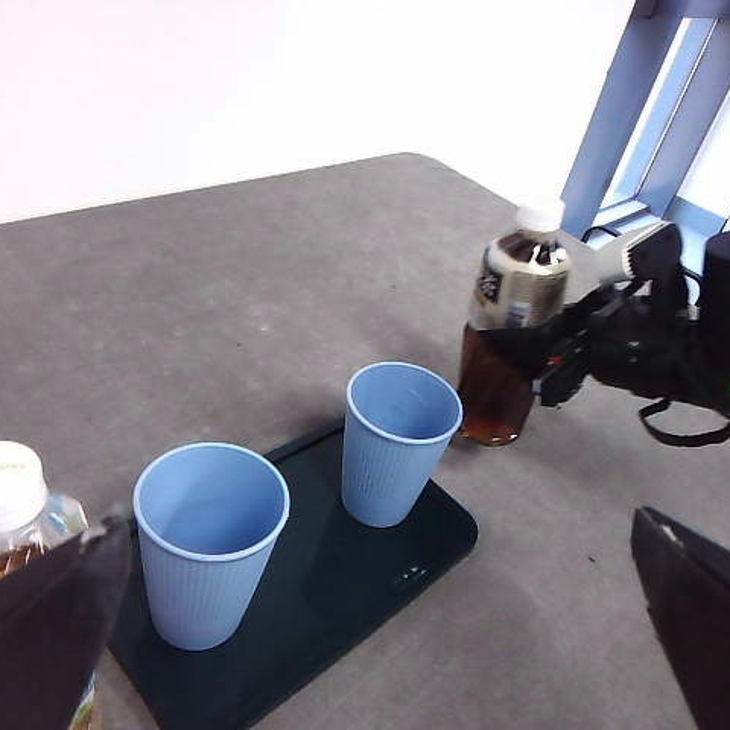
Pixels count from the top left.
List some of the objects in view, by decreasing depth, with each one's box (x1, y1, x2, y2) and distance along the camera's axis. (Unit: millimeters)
blue plastic cup: [342, 362, 462, 528]; 534 mm
black tray: [110, 420, 478, 730]; 489 mm
blue plastic cup: [134, 443, 289, 651]; 430 mm

